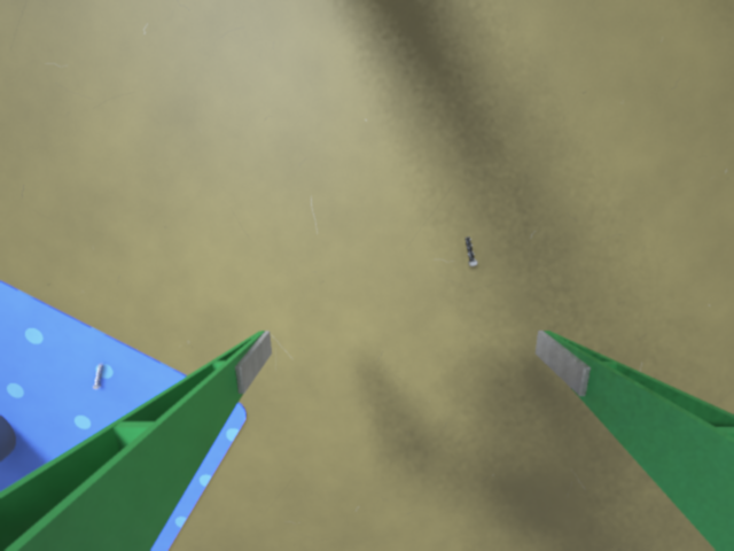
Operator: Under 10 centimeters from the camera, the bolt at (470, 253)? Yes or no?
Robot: No
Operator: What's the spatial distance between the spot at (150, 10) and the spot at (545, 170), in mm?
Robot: Roughly 257 millimeters
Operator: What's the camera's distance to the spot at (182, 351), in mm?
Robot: Roughly 230 millimeters
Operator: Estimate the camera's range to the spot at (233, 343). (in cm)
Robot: Roughly 22.7 centimeters
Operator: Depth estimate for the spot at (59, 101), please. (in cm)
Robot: Roughly 18.8 centimeters
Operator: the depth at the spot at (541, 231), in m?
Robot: Roughly 0.201 meters
